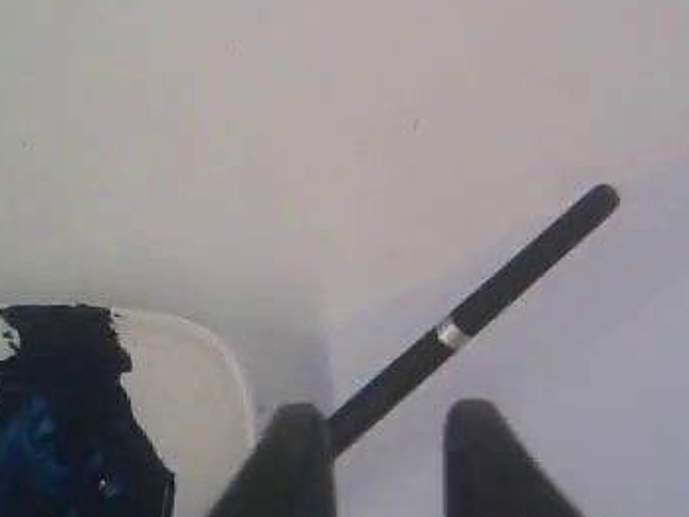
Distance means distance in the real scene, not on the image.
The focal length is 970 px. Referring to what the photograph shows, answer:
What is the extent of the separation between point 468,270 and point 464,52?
78 mm

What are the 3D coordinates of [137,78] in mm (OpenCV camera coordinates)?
(-87, -76, 409)

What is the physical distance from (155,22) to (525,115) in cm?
17.4

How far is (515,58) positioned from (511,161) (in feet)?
0.120

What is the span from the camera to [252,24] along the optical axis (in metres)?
0.385

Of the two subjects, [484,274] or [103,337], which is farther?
[103,337]

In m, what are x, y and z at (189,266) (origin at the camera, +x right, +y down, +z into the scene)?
(-0.060, 0.003, 0.375)

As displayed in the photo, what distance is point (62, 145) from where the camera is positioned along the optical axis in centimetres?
42.1

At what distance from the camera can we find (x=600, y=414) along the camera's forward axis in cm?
29.2

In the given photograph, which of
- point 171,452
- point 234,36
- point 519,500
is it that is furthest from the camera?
point 234,36

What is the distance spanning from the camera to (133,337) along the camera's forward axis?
354 millimetres

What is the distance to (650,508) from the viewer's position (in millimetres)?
281

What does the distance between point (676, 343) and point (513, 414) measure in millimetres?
54

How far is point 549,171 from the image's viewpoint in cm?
31.5

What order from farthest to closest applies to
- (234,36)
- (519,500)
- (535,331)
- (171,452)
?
(234,36) > (171,452) > (535,331) > (519,500)

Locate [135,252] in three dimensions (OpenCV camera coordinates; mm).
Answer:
(-83, -2, 389)

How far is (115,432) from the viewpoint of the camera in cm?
36.8

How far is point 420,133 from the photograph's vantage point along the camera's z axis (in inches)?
13.37

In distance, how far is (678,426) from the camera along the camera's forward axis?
28.2cm

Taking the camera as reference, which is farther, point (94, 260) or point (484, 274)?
point (94, 260)

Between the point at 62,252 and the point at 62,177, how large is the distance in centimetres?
3.4

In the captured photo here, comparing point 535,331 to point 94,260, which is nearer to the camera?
point 535,331

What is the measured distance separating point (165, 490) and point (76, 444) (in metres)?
0.045
